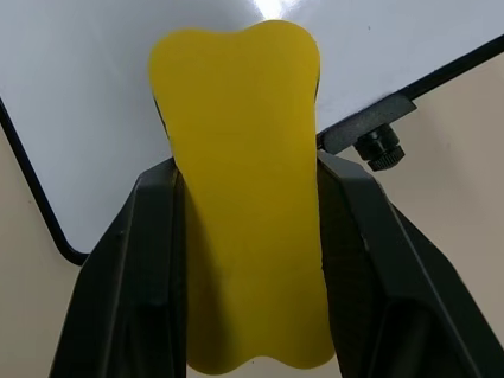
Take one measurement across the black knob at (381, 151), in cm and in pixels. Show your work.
Real size ≈ 1.4 cm
Endpoints: (370, 131), (390, 168)
Size in the image = √((390 - 370)² + (168 - 131)²) = 42 px
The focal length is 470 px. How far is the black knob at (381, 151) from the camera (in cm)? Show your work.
Depth = focal length · real size / size in the image = 470 · 1.4 / 42 = 15.7 cm
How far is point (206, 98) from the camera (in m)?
0.088
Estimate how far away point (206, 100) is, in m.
0.088
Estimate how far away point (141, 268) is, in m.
0.065
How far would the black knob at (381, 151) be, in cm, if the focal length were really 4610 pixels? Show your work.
Depth = focal length · real size / size in the image = 4610 · 1.4 / 42 = 153.7 cm
